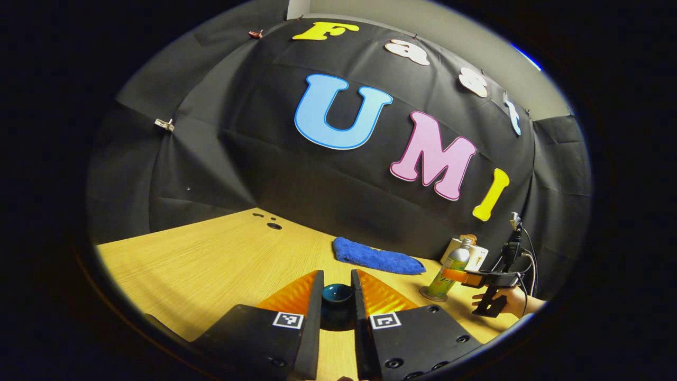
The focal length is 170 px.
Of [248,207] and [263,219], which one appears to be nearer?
[263,219]

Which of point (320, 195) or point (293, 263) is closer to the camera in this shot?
point (293, 263)

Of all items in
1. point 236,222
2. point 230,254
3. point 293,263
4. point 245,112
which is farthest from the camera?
point 245,112

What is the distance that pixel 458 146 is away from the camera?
567mm

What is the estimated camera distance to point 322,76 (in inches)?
20.08

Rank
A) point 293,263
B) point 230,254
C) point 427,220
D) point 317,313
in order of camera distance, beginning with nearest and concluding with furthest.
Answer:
point 317,313 → point 230,254 → point 293,263 → point 427,220

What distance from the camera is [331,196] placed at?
2.085ft

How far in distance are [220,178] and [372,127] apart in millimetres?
626

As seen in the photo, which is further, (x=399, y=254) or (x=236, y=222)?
(x=399, y=254)

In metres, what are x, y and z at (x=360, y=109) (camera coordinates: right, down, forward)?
(0.084, -0.367, 0.550)

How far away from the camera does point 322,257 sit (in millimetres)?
446

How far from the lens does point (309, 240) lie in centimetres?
55.2

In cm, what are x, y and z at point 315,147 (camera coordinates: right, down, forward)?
(-8.2, -19.7, 58.1)

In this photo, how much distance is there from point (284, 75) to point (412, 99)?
53.7cm

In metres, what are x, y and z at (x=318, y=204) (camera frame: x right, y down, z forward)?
(-0.076, 0.036, 0.649)

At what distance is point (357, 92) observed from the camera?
53.6 cm

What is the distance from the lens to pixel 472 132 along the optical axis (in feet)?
1.82

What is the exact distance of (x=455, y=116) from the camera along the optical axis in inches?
21.66

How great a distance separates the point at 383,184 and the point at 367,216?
150 millimetres

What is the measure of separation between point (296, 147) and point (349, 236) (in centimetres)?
44.6

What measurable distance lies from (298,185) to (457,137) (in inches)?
28.23

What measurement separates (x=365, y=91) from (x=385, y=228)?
62.6 centimetres

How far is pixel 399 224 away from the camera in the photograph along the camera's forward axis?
2.122 ft
